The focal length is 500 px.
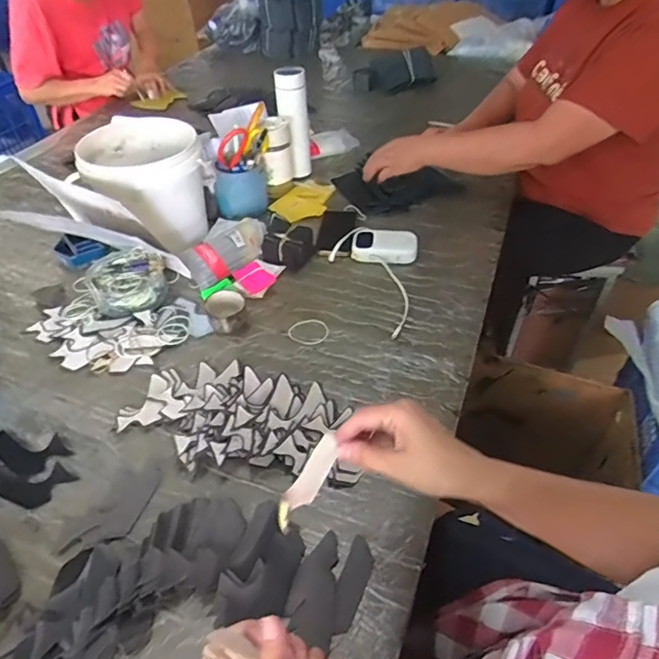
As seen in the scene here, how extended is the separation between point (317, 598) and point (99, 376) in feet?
1.505

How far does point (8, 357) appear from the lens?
0.778 metres

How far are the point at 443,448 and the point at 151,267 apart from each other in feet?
1.989

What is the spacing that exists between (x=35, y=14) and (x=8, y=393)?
1118 mm

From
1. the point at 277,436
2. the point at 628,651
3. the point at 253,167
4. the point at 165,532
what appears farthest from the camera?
the point at 253,167

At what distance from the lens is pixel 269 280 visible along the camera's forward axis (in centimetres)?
86.5

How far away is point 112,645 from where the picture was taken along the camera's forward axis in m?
0.474

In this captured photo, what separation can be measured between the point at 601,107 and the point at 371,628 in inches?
54.59

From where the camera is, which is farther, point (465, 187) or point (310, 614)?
point (465, 187)

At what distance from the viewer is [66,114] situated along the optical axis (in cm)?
152.6

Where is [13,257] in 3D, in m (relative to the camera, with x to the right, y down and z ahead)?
(-0.620, -0.141, 0.977)

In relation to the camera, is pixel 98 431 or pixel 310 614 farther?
pixel 98 431

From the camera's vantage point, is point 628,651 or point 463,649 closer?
point 628,651

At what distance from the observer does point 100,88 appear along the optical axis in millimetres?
1380

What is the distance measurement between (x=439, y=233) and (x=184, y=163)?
1.651ft

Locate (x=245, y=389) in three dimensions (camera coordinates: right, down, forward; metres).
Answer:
(-0.113, 0.080, 0.668)

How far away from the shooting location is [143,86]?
1.503m

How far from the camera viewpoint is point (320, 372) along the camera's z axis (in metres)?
0.739

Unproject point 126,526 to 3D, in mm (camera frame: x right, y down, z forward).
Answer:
(-236, 229, 577)

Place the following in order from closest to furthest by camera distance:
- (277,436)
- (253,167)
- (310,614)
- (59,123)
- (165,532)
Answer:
1. (310,614)
2. (165,532)
3. (277,436)
4. (253,167)
5. (59,123)

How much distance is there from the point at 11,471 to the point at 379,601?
486 millimetres

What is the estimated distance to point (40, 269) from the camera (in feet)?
3.127

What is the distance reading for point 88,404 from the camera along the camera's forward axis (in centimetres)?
71.0
